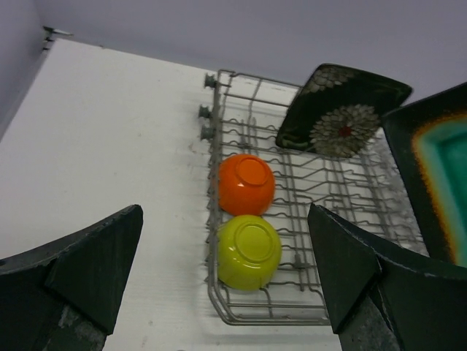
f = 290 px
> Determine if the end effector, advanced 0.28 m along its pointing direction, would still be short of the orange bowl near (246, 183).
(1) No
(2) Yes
(1)
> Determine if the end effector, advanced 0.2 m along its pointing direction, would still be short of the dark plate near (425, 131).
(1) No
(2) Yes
(1)
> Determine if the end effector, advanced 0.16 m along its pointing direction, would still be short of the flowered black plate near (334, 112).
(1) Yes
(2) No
(1)
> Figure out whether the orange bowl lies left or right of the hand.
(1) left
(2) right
(2)
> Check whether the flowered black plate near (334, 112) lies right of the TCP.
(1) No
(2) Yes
(2)
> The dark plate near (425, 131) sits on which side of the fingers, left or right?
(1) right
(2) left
(1)
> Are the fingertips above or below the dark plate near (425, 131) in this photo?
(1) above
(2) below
(2)
